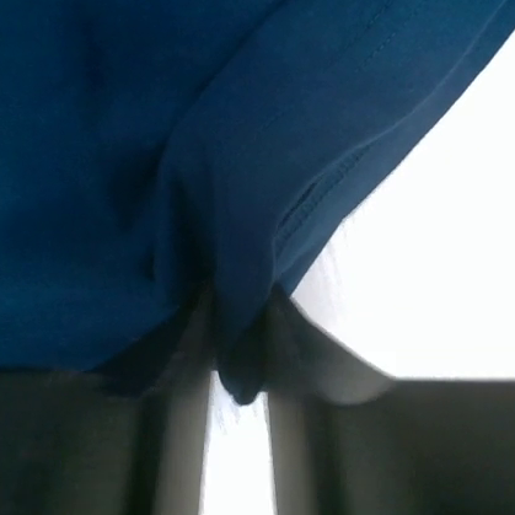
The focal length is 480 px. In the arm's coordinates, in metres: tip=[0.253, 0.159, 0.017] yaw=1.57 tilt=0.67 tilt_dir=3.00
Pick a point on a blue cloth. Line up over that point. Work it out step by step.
Blue cloth: pixel (97, 128)
Going straight down, the gripper lands at: (235, 296)
Error right in the picture: about -0.038 m
Error up in the picture: about 0.051 m
Picture right, in the arm's axes = (cos(yaw), sin(yaw)) = (cos(1.57), sin(1.57)) = (0.001, 1.000)
Picture up, in the arm's axes = (-sin(yaw), cos(yaw)) = (-1.000, 0.001)
Move = error right * picture right + error up * picture up = -0.038 * (0.001, 1.000) + 0.051 * (-1.000, 0.001) = (-0.051, -0.038) m
New position = tip + move = (0.253, 0.159) + (-0.051, -0.038) = (0.202, 0.121) m
Length of the move = sqrt((-0.051)^2 + (-0.038)^2) = 0.064 m
Lined up to begin with (within 0.02 m)? 0.064 >= 0.02, so no
